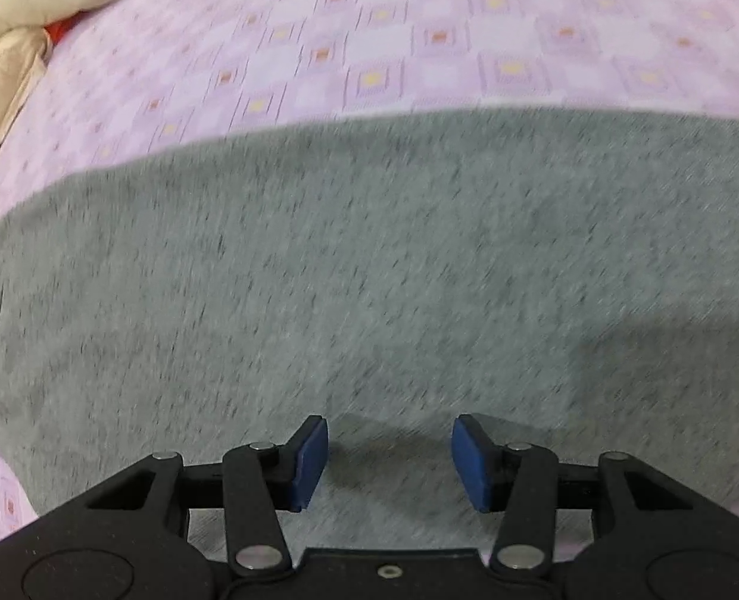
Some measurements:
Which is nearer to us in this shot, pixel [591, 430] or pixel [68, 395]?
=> Pixel [591, 430].
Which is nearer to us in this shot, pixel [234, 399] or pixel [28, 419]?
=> Pixel [234, 399].
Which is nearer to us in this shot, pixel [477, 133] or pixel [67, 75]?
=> Pixel [477, 133].
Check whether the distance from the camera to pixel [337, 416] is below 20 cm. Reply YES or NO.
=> YES.
